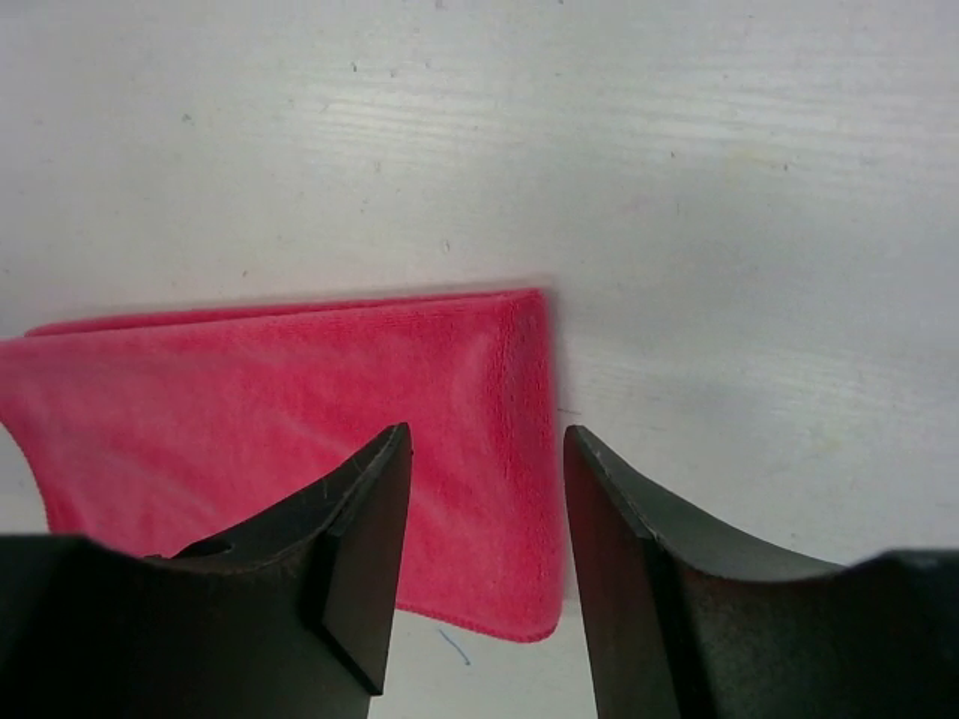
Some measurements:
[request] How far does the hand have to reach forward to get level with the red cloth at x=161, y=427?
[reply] Looks like 8 centimeters.
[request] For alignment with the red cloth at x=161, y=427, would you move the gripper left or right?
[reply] The red cloth at x=161, y=427? left.
